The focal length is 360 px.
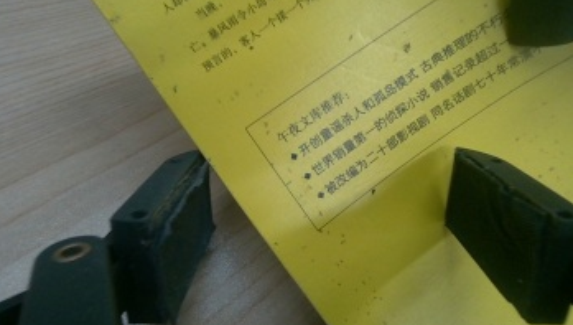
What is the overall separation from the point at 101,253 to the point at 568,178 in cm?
12.5

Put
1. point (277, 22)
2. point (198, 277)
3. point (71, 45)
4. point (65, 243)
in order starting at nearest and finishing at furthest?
point (65, 243)
point (277, 22)
point (198, 277)
point (71, 45)

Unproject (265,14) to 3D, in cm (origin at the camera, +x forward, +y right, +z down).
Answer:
(8.8, -0.5, -3.7)

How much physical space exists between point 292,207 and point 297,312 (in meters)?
0.045

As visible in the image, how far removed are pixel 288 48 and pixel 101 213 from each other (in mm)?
78

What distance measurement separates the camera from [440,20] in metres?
0.098

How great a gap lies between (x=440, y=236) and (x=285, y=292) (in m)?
0.051

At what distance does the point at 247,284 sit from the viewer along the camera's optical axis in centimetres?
11.4

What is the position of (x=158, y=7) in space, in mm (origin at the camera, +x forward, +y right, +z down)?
(77, -28, -34)

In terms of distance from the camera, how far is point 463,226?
8.5cm

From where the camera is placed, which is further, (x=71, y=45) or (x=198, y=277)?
(x=71, y=45)

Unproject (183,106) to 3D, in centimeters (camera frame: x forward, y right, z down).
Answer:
(8.0, -2.3, -1.3)

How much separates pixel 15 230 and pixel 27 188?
0.042ft

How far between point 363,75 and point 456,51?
0.093 feet

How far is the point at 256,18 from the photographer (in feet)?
0.266

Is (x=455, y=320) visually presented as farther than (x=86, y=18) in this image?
No

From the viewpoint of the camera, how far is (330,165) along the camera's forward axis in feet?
0.299

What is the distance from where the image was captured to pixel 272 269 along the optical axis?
0.117m

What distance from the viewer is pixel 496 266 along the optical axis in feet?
0.244

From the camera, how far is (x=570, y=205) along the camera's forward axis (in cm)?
6.3

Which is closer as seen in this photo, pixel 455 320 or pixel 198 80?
pixel 198 80

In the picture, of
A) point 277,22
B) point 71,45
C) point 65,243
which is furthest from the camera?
point 71,45

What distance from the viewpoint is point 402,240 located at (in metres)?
0.103
